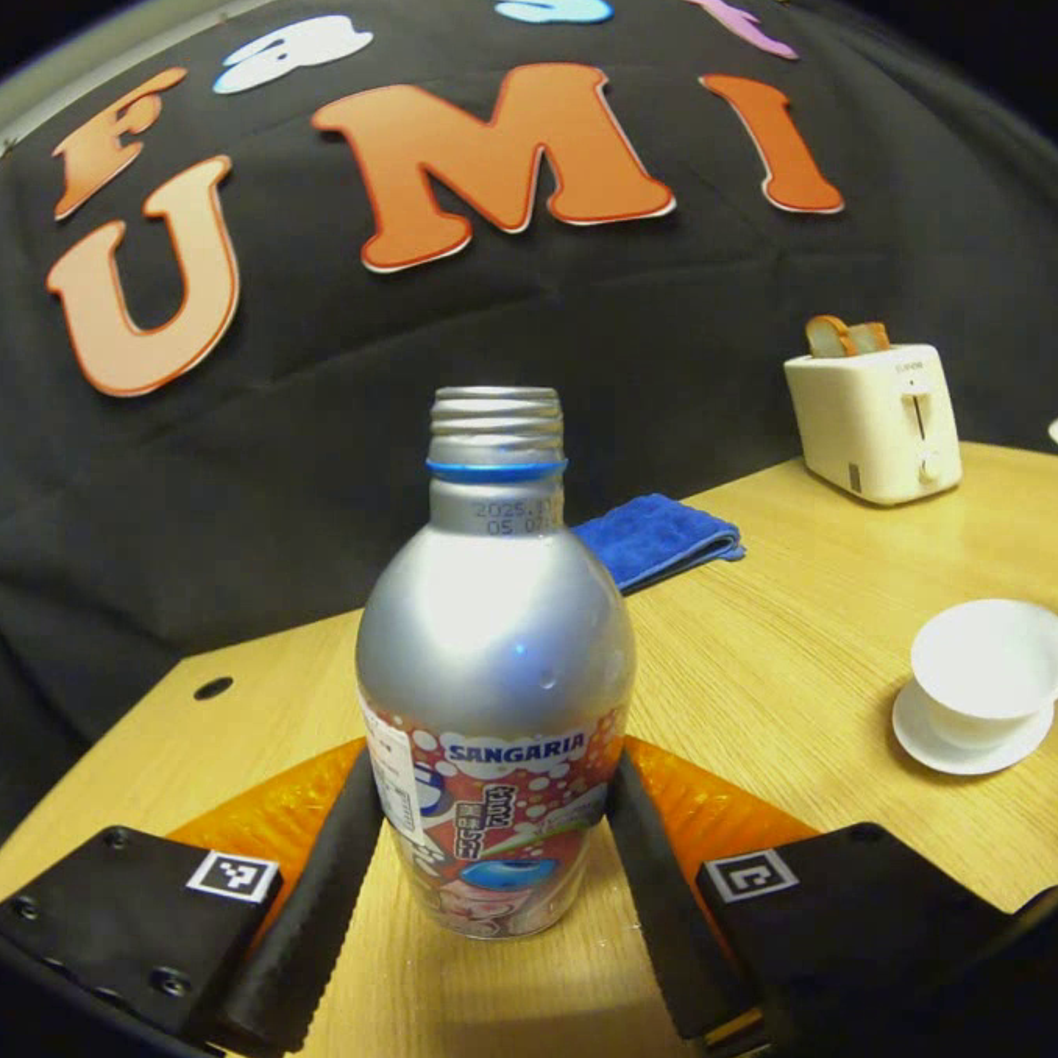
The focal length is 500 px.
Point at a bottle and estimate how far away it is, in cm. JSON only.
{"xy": [493, 626], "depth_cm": 8.5}
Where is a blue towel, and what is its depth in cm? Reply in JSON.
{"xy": [653, 536], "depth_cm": 46.8}
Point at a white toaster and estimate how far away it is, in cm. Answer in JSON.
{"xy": [874, 411], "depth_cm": 35.0}
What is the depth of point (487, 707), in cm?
8.2
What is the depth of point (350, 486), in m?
0.537
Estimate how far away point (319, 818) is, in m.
0.089
